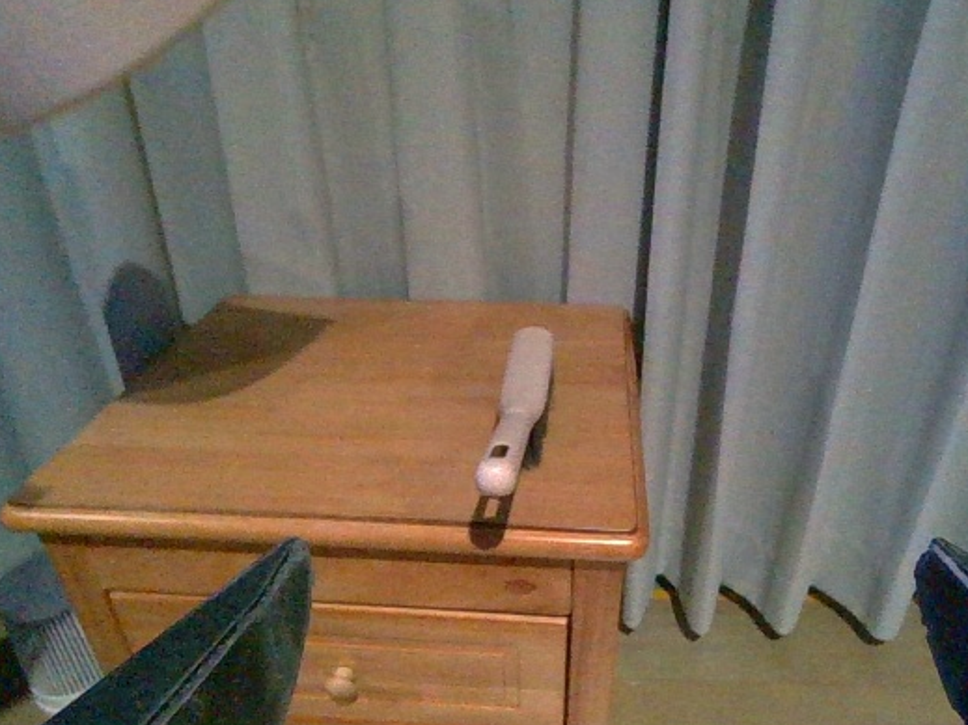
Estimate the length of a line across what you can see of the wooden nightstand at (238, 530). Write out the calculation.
Actual size ≈ 46.1 cm
Endpoints: (9, 502), (622, 577)
Size in the image = √((622 - 9)² + (577 - 502)²) = 618 px
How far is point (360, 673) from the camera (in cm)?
61.6
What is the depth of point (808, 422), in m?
0.93
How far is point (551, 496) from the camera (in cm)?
55.4
